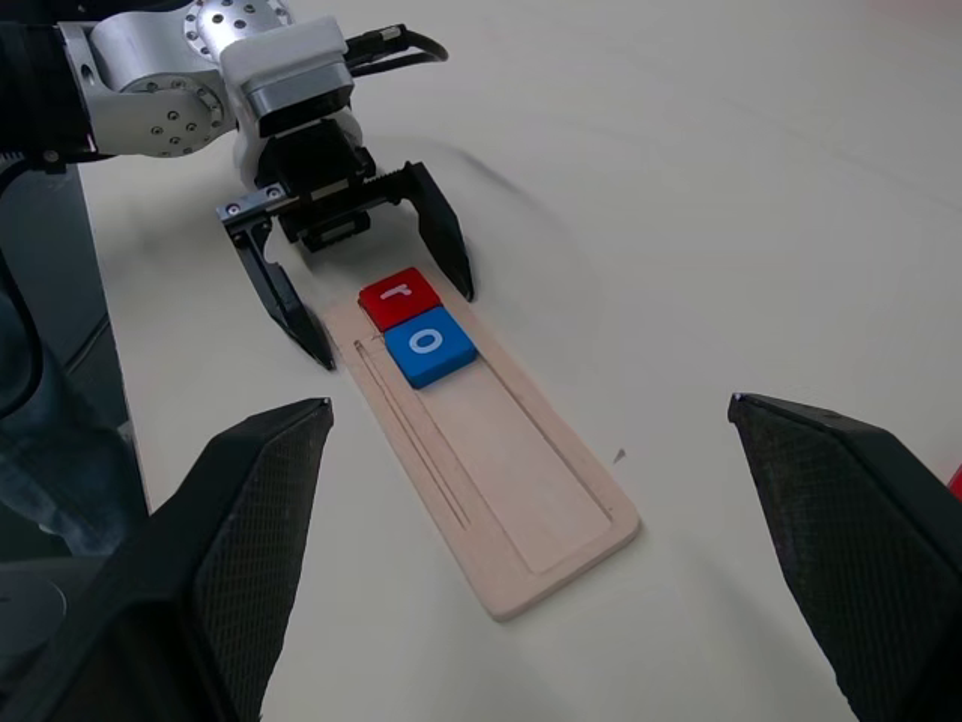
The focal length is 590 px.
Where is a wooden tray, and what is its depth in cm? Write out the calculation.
Position in the image: (526, 507)
Opposite edges: (409, 473), (536, 390)
Size in the image = √((536 - 409)² + (473 - 390)²) = 152 px
Physical size ≈ 6.0 cm
Depth = focal length × physical size / size in the image = 590 × 6.0 / 152 = 23.3 cm
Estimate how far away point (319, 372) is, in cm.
26.2
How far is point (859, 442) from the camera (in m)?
0.073
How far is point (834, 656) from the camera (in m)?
0.074
